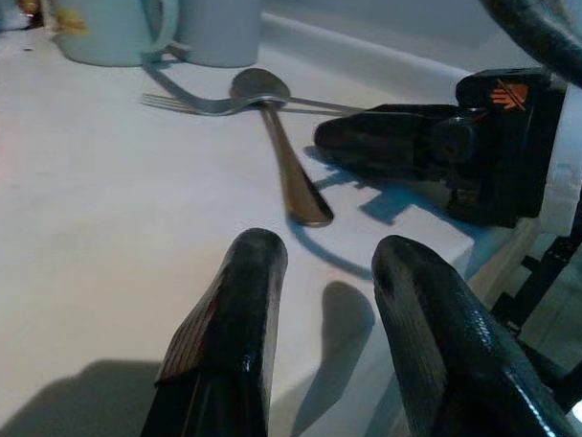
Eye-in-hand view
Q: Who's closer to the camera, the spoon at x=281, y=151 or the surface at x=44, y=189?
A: surface at x=44, y=189
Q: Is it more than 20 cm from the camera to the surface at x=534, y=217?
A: No
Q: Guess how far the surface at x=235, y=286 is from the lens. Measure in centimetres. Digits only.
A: 7.4
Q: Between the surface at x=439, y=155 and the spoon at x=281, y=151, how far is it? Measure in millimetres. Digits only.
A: 82
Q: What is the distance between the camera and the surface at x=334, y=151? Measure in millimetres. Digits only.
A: 200
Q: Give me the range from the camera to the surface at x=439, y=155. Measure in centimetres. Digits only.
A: 15.8
